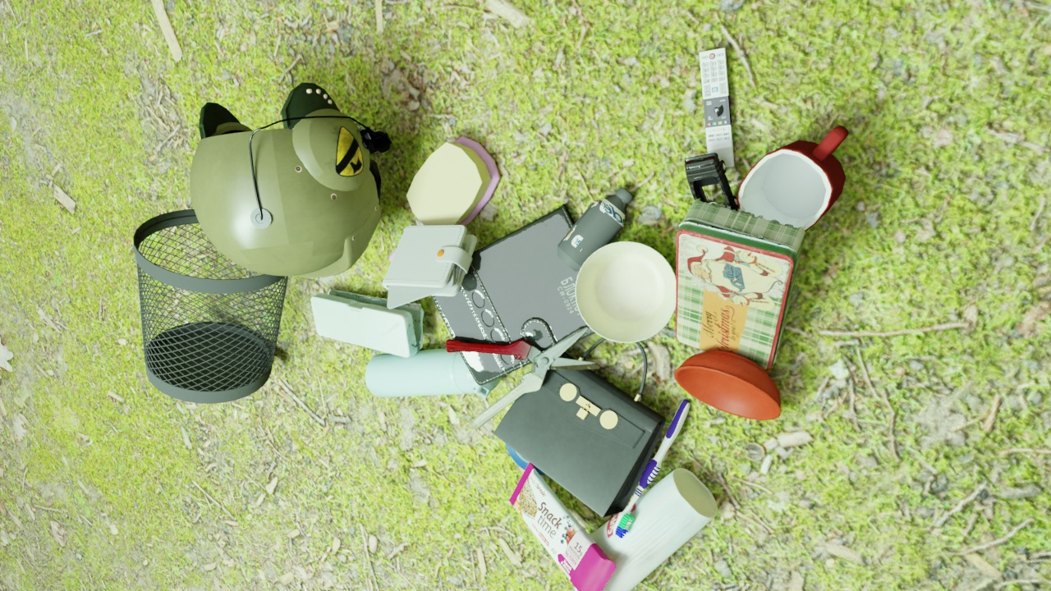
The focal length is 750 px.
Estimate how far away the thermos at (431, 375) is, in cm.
106.3
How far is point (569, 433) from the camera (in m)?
0.90
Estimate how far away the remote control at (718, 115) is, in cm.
80.9
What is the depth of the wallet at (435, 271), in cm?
94.6
